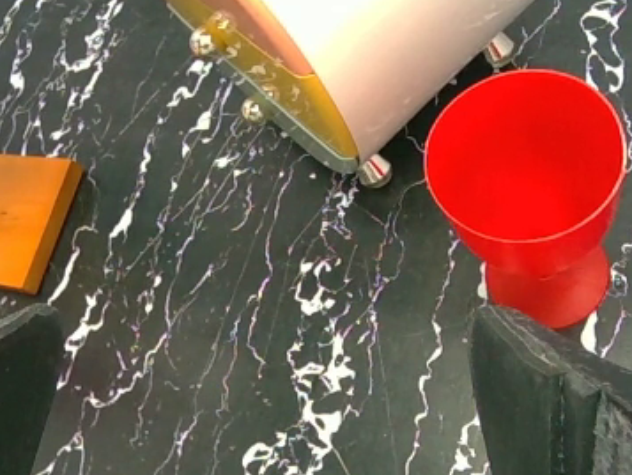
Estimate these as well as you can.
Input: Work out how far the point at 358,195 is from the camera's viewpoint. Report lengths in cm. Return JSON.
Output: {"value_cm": 51.0}
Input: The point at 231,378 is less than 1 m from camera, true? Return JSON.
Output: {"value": true}
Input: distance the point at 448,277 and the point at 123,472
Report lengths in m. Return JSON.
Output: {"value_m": 0.266}
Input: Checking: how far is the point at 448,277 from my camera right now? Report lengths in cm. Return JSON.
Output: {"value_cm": 46.2}
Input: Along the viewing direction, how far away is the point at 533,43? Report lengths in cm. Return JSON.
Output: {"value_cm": 50.9}
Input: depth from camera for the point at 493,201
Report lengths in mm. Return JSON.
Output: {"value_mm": 368}
